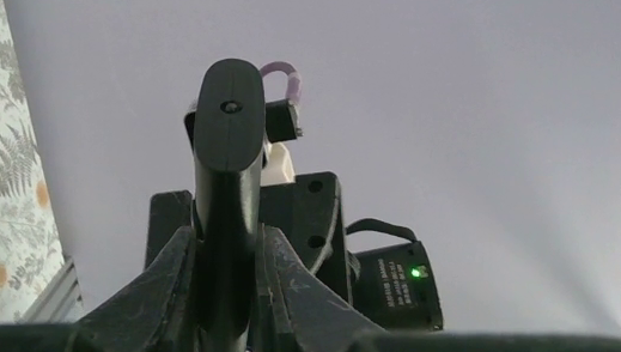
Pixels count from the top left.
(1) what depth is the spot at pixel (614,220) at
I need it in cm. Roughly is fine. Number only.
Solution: 89
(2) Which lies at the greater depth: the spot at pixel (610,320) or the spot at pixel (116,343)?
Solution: spot at pixel (610,320)
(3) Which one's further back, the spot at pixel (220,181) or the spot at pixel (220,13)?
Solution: spot at pixel (220,13)
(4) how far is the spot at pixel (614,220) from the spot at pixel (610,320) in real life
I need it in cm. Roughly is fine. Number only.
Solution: 18
